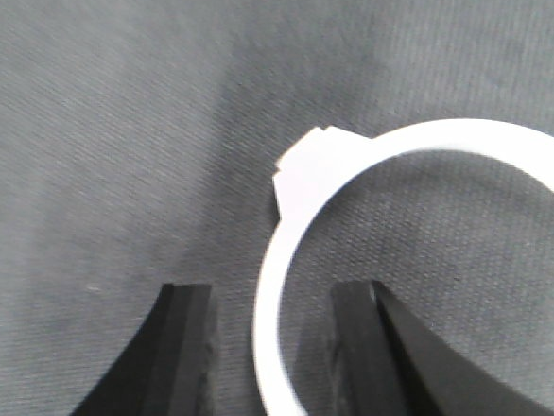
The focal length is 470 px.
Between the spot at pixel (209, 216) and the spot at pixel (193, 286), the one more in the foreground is the spot at pixel (193, 286).
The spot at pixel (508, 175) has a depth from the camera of 153 millimeters.
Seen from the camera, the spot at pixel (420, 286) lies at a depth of 154 millimeters.
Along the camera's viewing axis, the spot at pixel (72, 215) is 153 millimeters out.
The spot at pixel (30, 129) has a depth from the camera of 153 millimeters.
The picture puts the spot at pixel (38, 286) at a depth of 152 millimeters.
